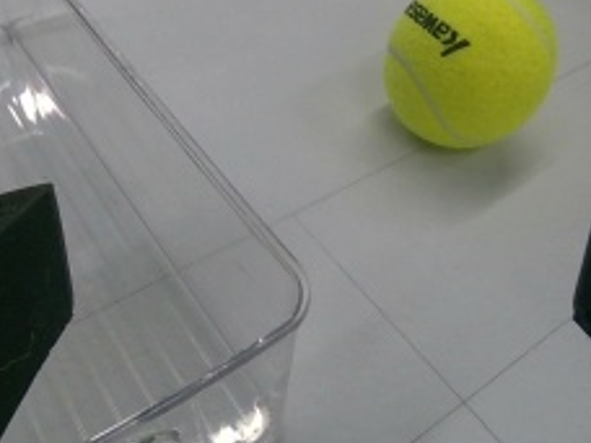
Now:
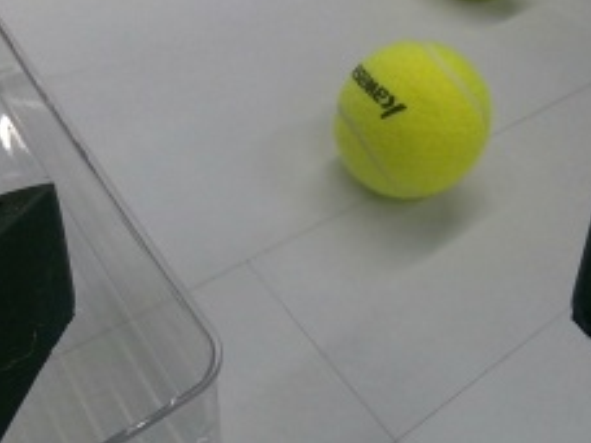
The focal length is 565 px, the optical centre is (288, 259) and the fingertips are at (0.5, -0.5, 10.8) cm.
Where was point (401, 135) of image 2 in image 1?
[464, 74]
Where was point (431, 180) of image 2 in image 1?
[492, 126]
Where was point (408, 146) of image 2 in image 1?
[470, 86]
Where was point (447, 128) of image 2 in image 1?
[514, 65]
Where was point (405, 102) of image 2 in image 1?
[469, 37]
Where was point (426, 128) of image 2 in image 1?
[491, 65]
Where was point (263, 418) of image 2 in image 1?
[321, 377]
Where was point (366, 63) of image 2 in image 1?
out of view
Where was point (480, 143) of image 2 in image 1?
[546, 85]
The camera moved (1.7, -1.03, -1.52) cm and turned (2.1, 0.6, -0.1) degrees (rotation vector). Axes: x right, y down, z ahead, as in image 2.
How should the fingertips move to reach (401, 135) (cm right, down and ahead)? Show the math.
In image 1: (464, 74)
Lens distortion: small
With the camera's turn undone = (464, 74) rotated by (-2.1, -0.6, 0.1) degrees = (456, 98)
Disparity in x = 456 - 401 = 55 px
Pixels from centre = 456 - 288 = 168 px
Depth = (focal length * move right - pixels from centre * move ahead) / disparity = (565 * 1.7 - 168 * (-1.52)) / 55 = (960.5 - (-255.36)) / 55 = 1215.86 / 55 = 22.1 cm
Right of the camera = (x - centre x) * depth / focal length = (401 - 288) * 22.1 / 565 = 4.4 cm
Down from the camera = (y - centre y) * depth / focal length = (135 - 259) * 22.1 / 565 = -4.9 cm
Offset = (right, down, depth) - fingertips = (4.4, -4.9, 22.1) - (0.5, -0.5, 10.8) = (3.9, -4.4, 11.3) cm
Between the fingers? no
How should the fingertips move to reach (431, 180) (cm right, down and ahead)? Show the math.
In image 1: (492, 126)
Lens distortion: small
With the camera's turn undone = (492, 126) rotated by (-2.1, -0.6, 0.1) degrees = (484, 148)
Disparity in x = 484 - 431 = 53 px
Pixels from centre = 484 - 288 = 196 px
Depth = (focal length * move right - pixels from centre * move ahead) / disparity = (565 * 1.7 - 196 * (-1.52)) / 53 = (960.5 - (-297.92)) / 53 = 1258.42 / 53 = 23.7 cm
Right of the camera = (x - centre x) * depth / focal length = (431 - 288) * 23.7 / 565 = 6.0 cm
Down from the camera = (y - centre y) * depth / focal length = (180 - 259) * 23.7 / 565 = -3.3 cm
Offset = (right, down, depth) - fingertips = (6.0, -3.3, 23.7) - (0.5, -0.5, 10.8) = (5.5, -2.8, 12.9) cm
Between the fingers? no
